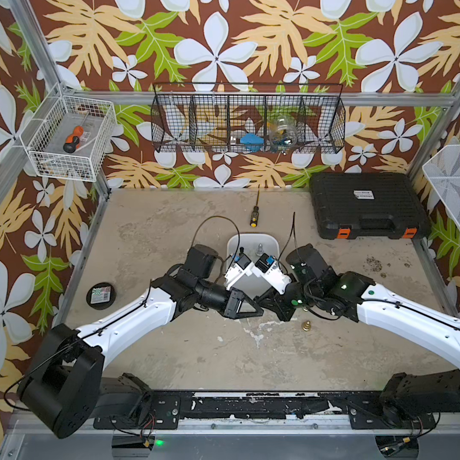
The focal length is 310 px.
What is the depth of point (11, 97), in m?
0.76
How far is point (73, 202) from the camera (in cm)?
104.9
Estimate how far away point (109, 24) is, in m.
0.81
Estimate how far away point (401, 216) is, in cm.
105.9
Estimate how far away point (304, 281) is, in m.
0.64
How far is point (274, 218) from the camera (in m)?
1.13
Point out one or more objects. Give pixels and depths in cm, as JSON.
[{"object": "black base rail", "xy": [363, 409], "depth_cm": 75.9}, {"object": "round black tape measure", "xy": [101, 296], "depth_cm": 93.0}, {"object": "red black screwdriver", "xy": [71, 142], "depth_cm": 80.6}, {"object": "black wire basket", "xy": [201, 117], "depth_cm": 99.7}, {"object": "black tool case", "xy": [354, 205], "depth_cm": 111.1}, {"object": "blue object in basket", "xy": [253, 142], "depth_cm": 96.3}]
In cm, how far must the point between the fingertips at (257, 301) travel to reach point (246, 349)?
17.0
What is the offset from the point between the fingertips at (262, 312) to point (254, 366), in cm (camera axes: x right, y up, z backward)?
-1.5, -16.8, -8.7
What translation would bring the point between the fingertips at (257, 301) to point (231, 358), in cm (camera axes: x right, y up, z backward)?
-6.7, -17.0, -6.3
